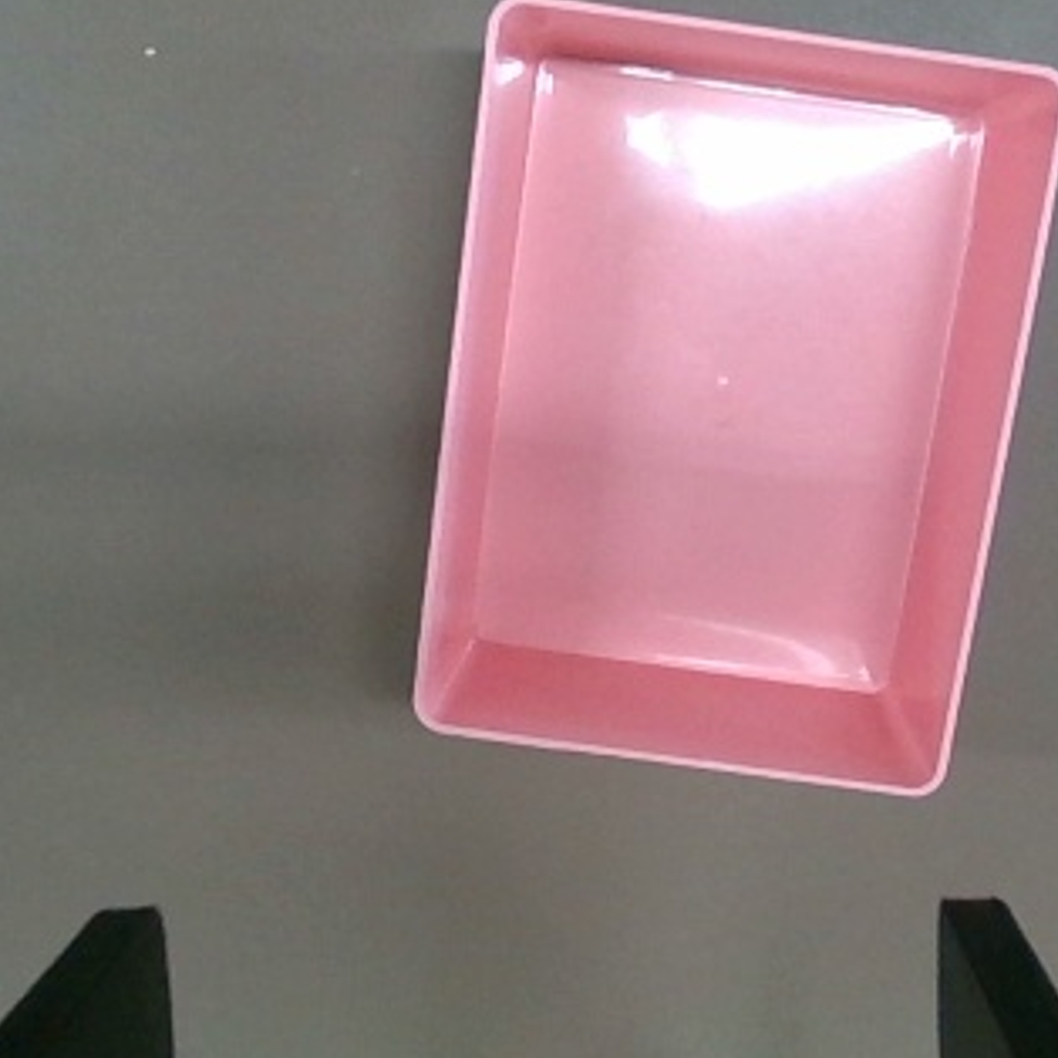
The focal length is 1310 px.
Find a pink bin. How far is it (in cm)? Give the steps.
Position in the image: (756, 244)
Opposite edges: (682, 762), (783, 34)
Apparent span = √((783 − 682)² + (762 − 34)²) = 735 px
Physical span ≈ 32.4 cm
Distance from the camera = focal length × physical span / apparent span = 1310 × 32.4 / 735 = 57.7 cm
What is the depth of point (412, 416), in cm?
66.1
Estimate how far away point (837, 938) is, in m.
0.707
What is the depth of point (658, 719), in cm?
62.2
